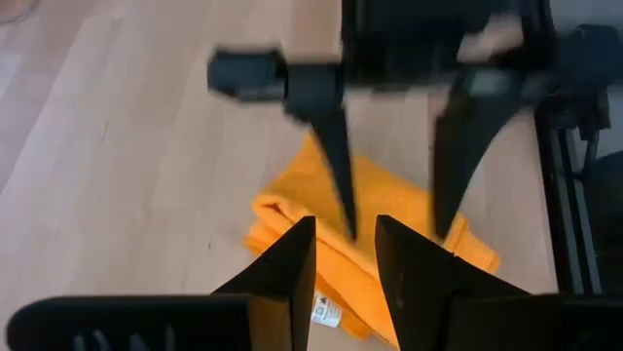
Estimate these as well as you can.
straight-line distance the point at (273, 292) to the white tag seen at (326, 312)	19.1 cm
straight-line distance the point at (573, 228) to the point at (360, 237)	17.0 cm
straight-line distance the point at (184, 171) to the point at (514, 33)	35.0 cm
straight-line distance the point at (408, 237) to the point at (0, 100)	41.6 cm
depth to the white tag seen at (326, 312)	23.3 cm
the point at (184, 171) rearward offset from the point at (360, 237)	3.7 cm
the point at (0, 100) camera depth	31.1 cm
the point at (408, 237) depth	8.6 cm
